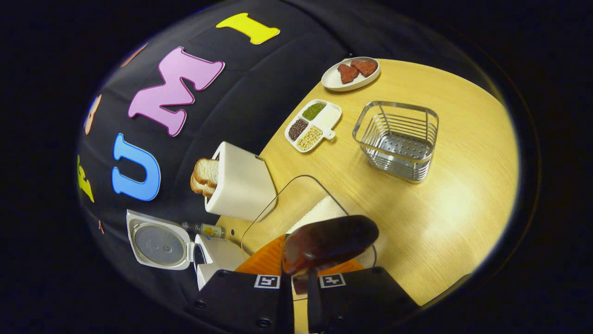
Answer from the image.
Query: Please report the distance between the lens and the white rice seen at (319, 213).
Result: 27.0 centimetres
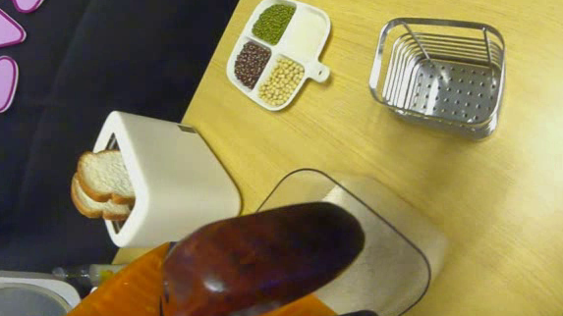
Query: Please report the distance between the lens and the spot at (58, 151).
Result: 51.5 centimetres
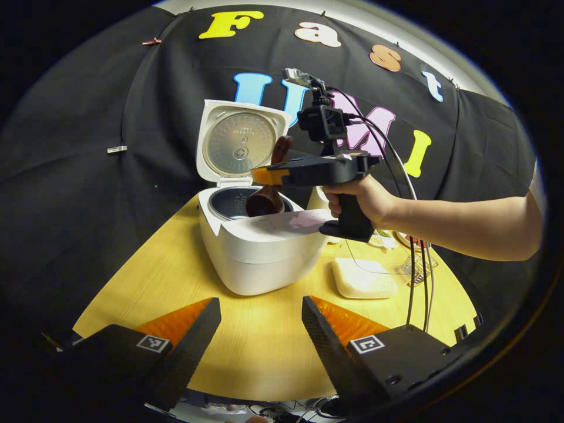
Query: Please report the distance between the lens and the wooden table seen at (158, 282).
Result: 31.2 centimetres
